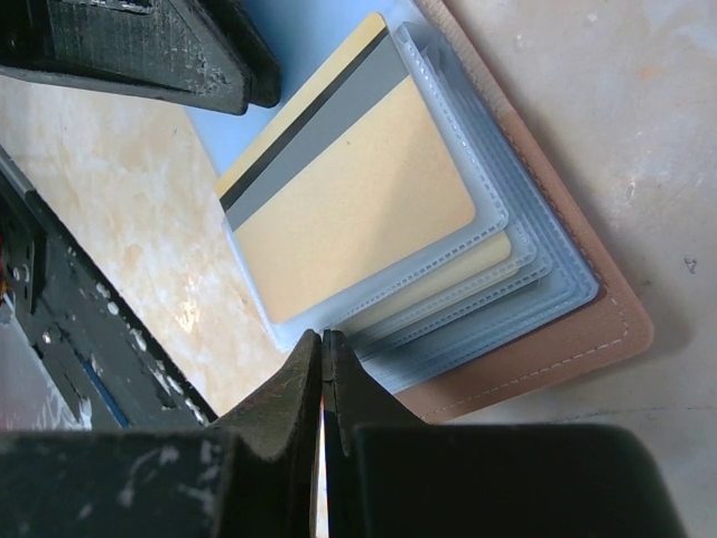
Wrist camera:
Operator: Distance of the spot at (191, 149) relative to the spot at (403, 248)?
A: 0.21 metres
B: 0.13 metres
C: 0.36 metres
Robot: B: 0.13 metres
Operator: I'd like to know which is nearer the camera: the spot at (403, 248) or the spot at (92, 74).
A: the spot at (403, 248)
B: the spot at (92, 74)
Robot: A: the spot at (403, 248)
Operator: Where along the depth axis is the spot at (691, 456), counting from the camera?
A: 0.10 metres
B: 0.05 metres
C: 0.01 metres
D: 0.03 metres
Robot: A: 0.10 metres
Operator: The spot at (150, 389) is how far from the camera?
A: 0.26 metres
B: 0.97 metres
C: 1.87 metres
D: 0.50 metres
Robot: A: 0.26 metres
Operator: At what distance from the camera does the spot at (477, 248) appear?
A: 0.11 metres
B: 0.19 metres
C: 0.04 metres
D: 0.06 metres
Robot: A: 0.11 metres
